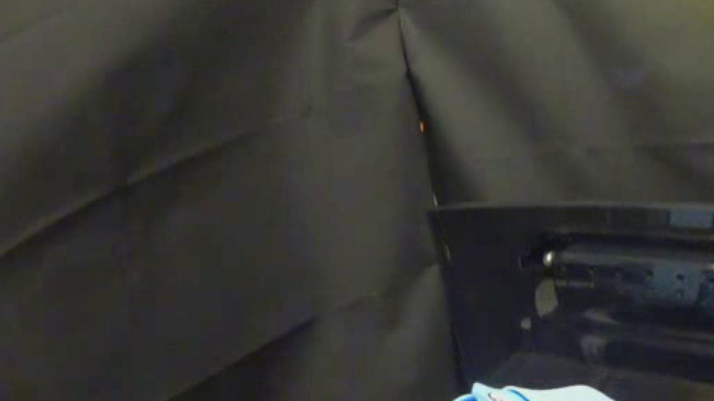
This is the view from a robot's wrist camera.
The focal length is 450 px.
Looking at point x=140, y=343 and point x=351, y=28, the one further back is point x=351, y=28.
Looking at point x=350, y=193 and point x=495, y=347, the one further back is point x=350, y=193.
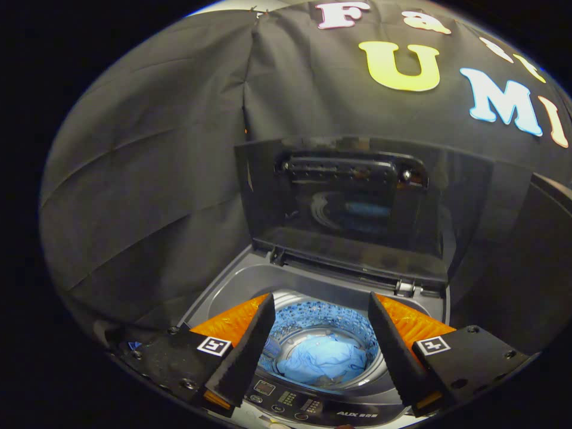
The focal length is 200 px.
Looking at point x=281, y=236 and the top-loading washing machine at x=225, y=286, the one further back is point x=281, y=236.
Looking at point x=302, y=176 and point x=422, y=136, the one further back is point x=422, y=136.
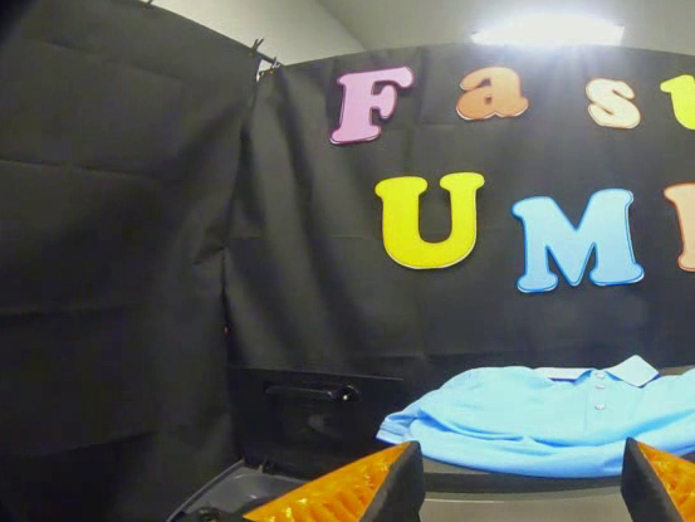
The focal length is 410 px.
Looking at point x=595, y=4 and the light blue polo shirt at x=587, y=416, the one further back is point x=595, y=4.
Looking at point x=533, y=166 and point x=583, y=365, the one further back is point x=533, y=166.
